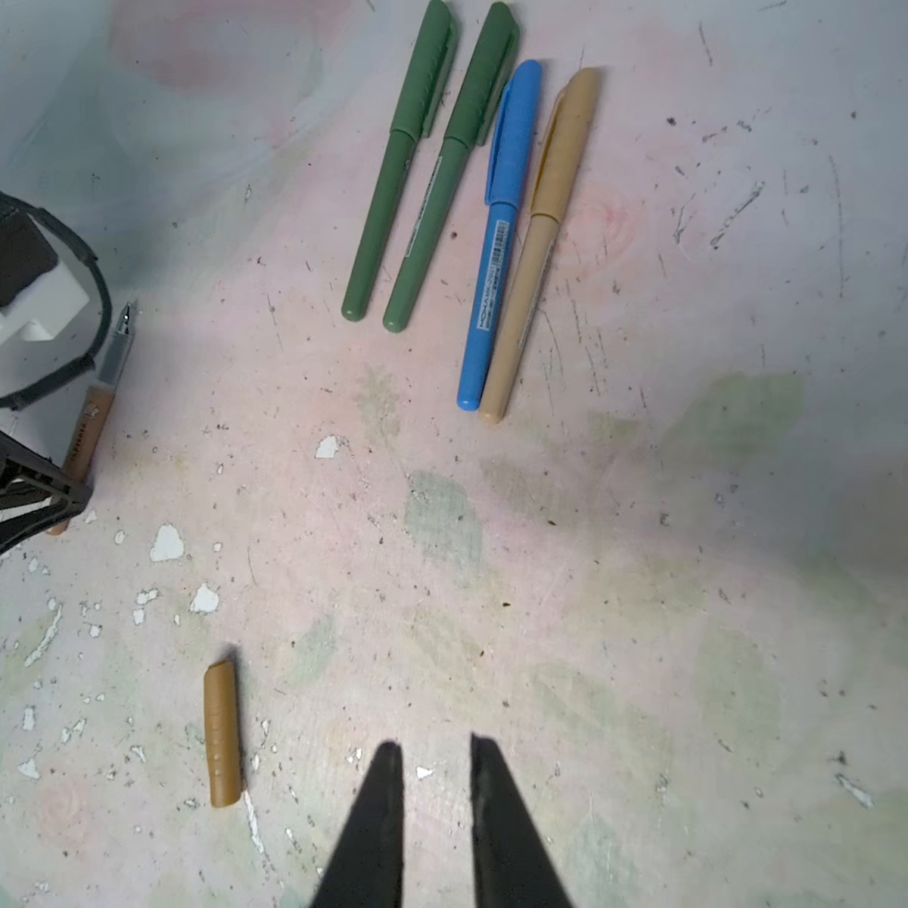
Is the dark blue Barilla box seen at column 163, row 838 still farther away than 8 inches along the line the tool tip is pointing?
Not in frame.
